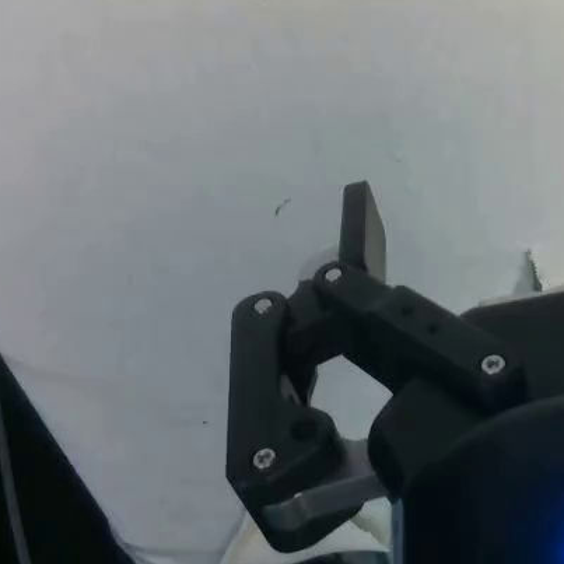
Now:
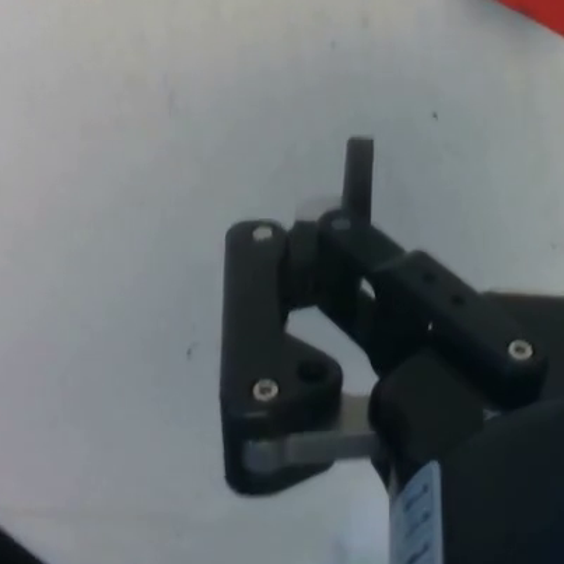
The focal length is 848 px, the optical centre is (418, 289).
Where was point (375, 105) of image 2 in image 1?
out of view
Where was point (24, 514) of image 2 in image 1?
[52, 376]
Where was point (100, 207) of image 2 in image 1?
[242, 29]
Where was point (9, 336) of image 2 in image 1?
[105, 161]
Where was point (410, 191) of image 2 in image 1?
[544, 63]
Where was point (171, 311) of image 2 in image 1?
[275, 160]
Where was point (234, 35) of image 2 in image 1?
out of view
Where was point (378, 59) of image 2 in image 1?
out of view
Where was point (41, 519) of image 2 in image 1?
[67, 385]
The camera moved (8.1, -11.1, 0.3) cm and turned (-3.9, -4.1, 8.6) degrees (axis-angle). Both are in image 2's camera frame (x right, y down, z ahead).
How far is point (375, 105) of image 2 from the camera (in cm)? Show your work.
Same point in image 1: out of view, so can't triangulate
Depth ≈ 40.1 cm
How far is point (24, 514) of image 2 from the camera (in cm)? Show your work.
Same point in image 1: (52, 376)
Lens distortion: small
Corrected for the turn = (52, 376) rotated by (3.9, 4.1, -8.6) degrees = (136, 364)
Disparity in y = 364 - 514 = -150 px
Pixels from centre = 364 - 289 = 75 px
Depth = (focal length · move down - pixels from centre · move ahead) / disparity = (848 · (-11.1) - 75 · 0.3) / (-150) = (-9412.8 - 22.5) / (-150) = -9435.3 / (-150) = 62.9 cm
